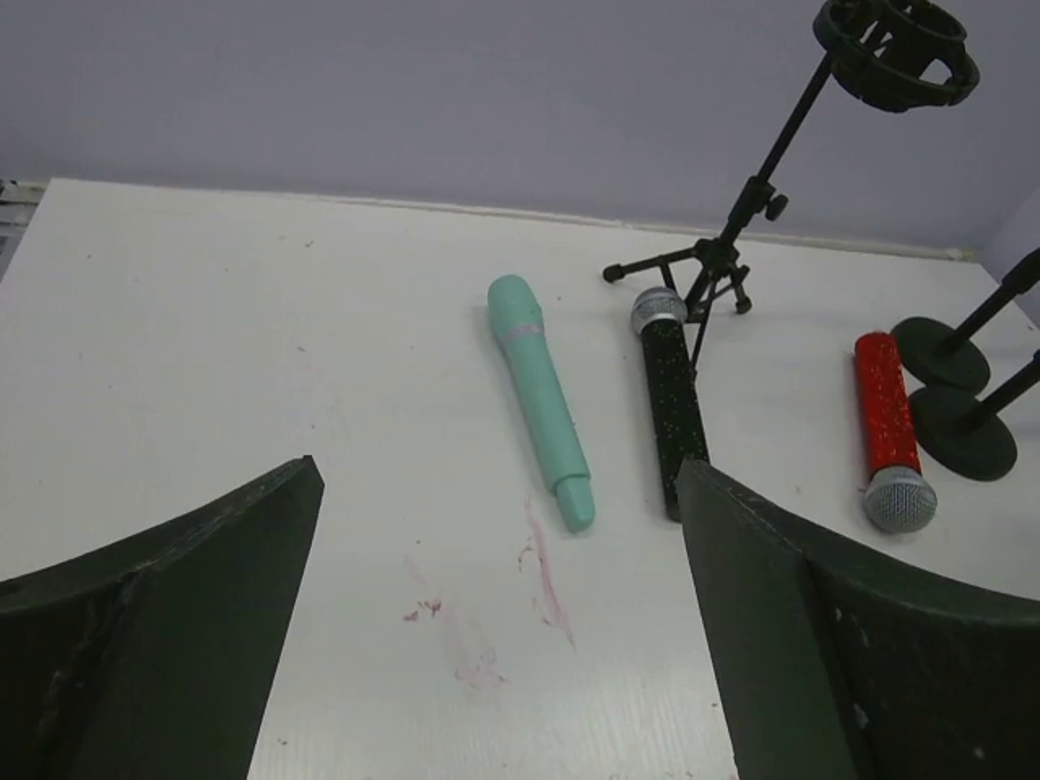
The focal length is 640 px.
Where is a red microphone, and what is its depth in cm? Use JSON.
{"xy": [901, 502], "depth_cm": 50.0}
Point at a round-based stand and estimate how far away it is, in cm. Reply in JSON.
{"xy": [980, 454], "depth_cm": 59.8}
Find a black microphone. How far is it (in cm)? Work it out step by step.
Position in the image: (658, 312)
Edges: (650, 407), (697, 398)
Apparent span = √((697 - 650)² + (407 - 398)²) = 48 px
Physical span ≈ 3.9 cm
Distance = focal length × physical span / apparent span = 640 × 3.9 / 48 = 52.0 cm
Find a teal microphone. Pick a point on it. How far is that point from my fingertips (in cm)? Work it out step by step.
Where the fingertips would meet: pixel (497, 478), depth ≈ 14.9 cm
Teal microphone: pixel (514, 309), depth ≈ 53.8 cm
Ahead = object depth - fingertip depth = 53.8 - 14.9 = 38.9 cm
Right of the fingertips ≈ -0.2 cm
Down from the fingertips ≈ -9.3 cm
Total distance = √(ahead² + right² + down²) = √(38.9² + (-0.2)² + (-9.3)²) = 40.0 cm
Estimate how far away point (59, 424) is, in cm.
42.4
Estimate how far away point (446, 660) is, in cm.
38.7
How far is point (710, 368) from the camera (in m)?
0.61
